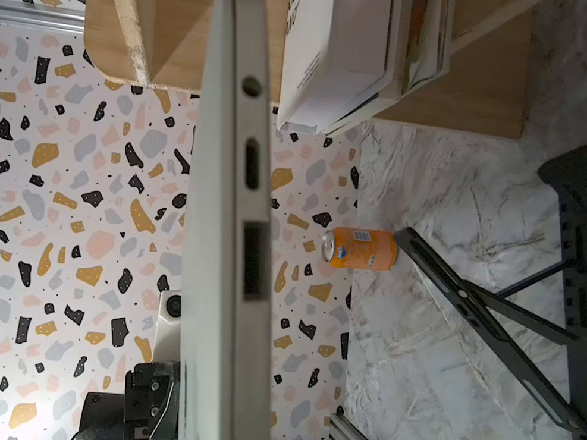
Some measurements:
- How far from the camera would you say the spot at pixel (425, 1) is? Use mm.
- About 289 millimeters
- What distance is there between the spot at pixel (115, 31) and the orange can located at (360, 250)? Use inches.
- About 18.8 inches
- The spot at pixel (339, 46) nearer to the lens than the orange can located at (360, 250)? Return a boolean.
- True
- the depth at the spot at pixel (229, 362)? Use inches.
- About 2.6 inches
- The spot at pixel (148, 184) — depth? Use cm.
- About 82.4 centimeters
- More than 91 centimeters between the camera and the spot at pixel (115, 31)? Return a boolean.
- False
